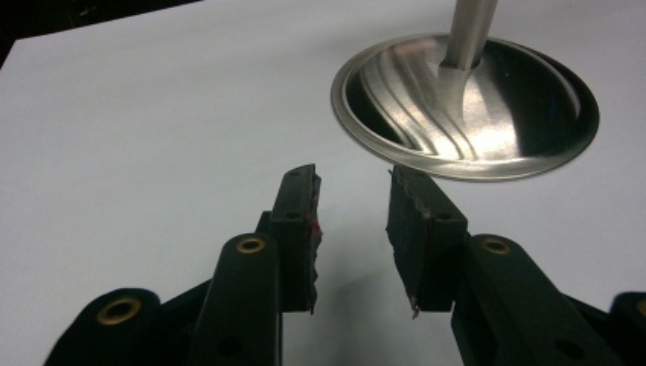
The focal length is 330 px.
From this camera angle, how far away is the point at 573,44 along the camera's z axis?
220 mm

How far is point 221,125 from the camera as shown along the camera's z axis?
190mm

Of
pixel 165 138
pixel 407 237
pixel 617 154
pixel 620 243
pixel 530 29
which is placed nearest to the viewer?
pixel 407 237

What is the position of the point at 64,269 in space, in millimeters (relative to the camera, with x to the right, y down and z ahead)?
(-106, 36, 135)

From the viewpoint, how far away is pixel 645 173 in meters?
0.145

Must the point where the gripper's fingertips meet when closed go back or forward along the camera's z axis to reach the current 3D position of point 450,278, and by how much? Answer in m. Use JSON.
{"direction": "back", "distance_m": 0.037}

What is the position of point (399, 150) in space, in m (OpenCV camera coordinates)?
(0.038, -0.016, 0.161)

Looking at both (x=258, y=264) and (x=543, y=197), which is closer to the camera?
(x=258, y=264)

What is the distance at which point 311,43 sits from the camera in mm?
250

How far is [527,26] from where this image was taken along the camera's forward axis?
24.2 centimetres

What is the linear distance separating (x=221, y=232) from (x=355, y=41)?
0.586ft

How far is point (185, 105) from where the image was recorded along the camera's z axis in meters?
0.207

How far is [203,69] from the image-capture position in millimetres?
236

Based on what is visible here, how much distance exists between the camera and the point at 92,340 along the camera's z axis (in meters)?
0.049

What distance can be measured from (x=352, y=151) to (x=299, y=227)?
10.2 cm

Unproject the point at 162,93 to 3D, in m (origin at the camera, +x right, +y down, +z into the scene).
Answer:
(-0.106, -0.059, 0.219)

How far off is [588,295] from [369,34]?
21.4 centimetres

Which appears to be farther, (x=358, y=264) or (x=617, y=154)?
(x=617, y=154)

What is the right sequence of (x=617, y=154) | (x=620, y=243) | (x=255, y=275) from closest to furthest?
(x=255, y=275) → (x=620, y=243) → (x=617, y=154)

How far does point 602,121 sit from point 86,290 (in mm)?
252

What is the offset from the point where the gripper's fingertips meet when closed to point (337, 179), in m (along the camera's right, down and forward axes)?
(-0.003, -0.008, 0.044)

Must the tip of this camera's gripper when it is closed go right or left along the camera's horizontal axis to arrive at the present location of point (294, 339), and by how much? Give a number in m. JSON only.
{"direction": "left", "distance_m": 0.020}

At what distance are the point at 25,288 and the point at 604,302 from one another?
0.211 m

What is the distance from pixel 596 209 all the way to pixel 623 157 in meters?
0.039

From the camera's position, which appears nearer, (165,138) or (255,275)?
(255,275)

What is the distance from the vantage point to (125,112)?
0.681 feet

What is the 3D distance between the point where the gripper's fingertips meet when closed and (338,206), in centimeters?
3.4
